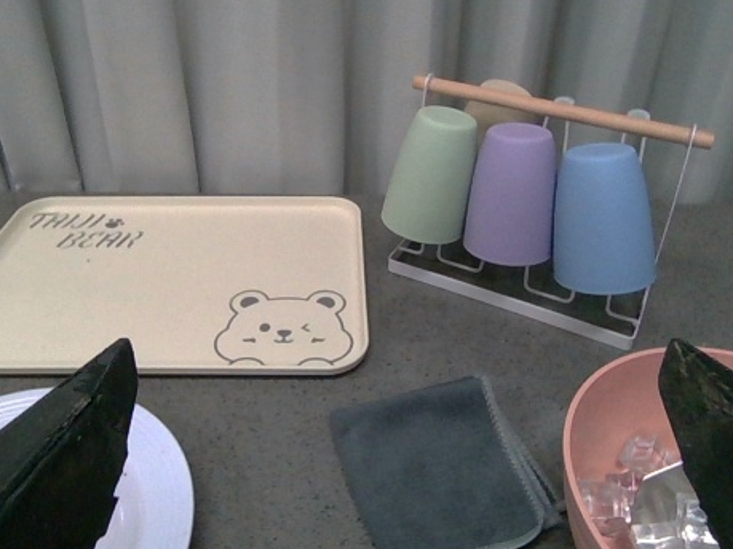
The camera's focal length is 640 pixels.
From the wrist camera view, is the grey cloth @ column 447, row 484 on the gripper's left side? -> no
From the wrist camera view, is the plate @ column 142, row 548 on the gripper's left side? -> yes
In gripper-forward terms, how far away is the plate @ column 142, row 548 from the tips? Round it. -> 14 centimeters
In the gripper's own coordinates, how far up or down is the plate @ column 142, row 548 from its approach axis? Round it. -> down: 27 centimeters
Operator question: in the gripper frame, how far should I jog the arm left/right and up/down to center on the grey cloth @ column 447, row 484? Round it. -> right: 7 centimeters, then down: 29 centimeters
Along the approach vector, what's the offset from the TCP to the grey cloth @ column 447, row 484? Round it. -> 19 centimeters
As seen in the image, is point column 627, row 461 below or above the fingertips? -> below
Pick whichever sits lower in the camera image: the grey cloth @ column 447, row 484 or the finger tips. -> the grey cloth @ column 447, row 484
